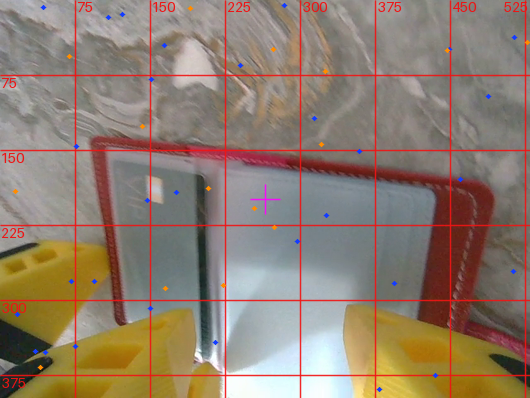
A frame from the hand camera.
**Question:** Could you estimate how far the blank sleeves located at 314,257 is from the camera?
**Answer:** 4.3 in

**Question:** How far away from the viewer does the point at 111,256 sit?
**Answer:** 6.9 in

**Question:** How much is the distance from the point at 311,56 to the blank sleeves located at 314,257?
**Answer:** 2.5 in

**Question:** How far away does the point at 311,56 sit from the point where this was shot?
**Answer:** 3.8 in

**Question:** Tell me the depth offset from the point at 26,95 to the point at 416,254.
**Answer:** -3.5 in

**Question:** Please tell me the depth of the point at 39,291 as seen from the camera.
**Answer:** 6.2 in

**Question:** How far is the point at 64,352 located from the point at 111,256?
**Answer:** 4.6 in

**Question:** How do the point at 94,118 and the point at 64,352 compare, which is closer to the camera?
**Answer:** the point at 64,352

